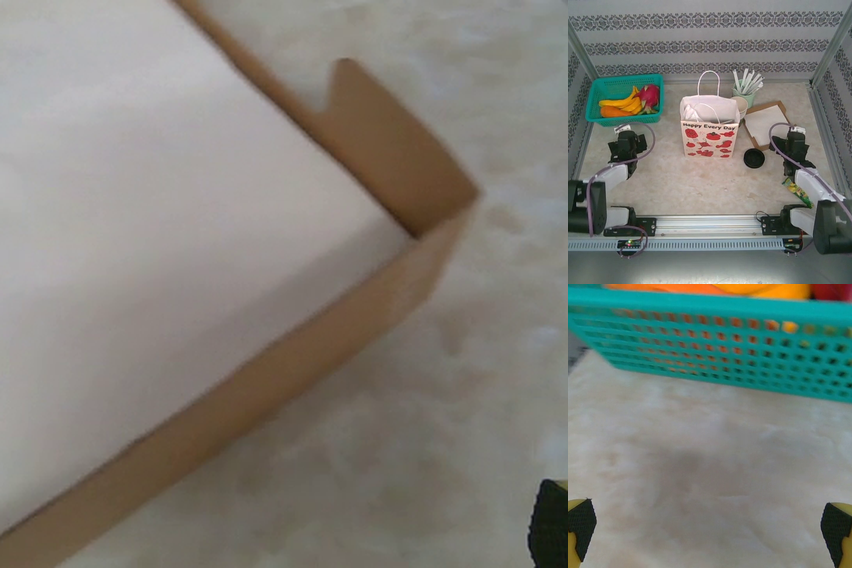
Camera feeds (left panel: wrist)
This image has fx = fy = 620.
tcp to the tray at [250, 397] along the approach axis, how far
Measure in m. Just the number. 0.061
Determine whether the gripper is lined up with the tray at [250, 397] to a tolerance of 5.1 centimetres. Yes.
